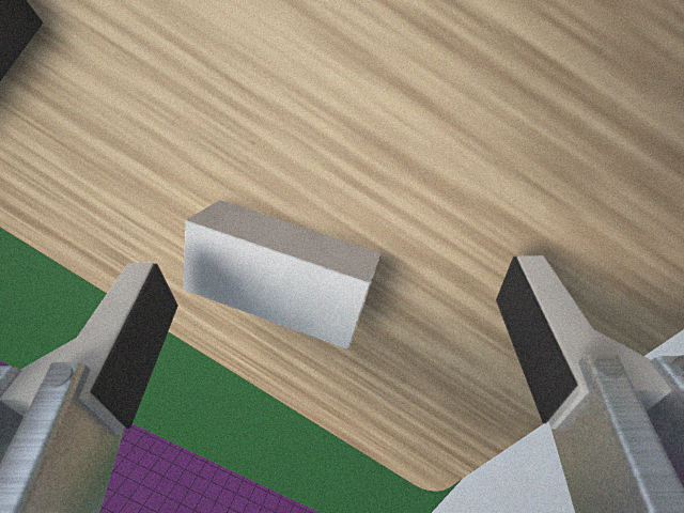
- When you look at this picture and think about how far things are from the camera, which would you say is nearer, the surface at <231, 402> or the surface at <569, 266>?
= surface at <569, 266>
- When you look at this picture and think about how far things are from the camera, which would you say is nearer, the surface at <319, 249> or the surface at <35, 351>?
= surface at <319, 249>
- When you look at this picture and think about how far things are from the camera, which would you say is nearer, the surface at <390, 21> or the surface at <332, 196>?
= surface at <390, 21>
- Is it more than 44 millimetres from the camera to the block at <278, 270>? (Y/N)
= Y.
- What's the camera depth reading for the surface at <400, 313>? Report lengths in millimetres. Leave out the unit.
= 128
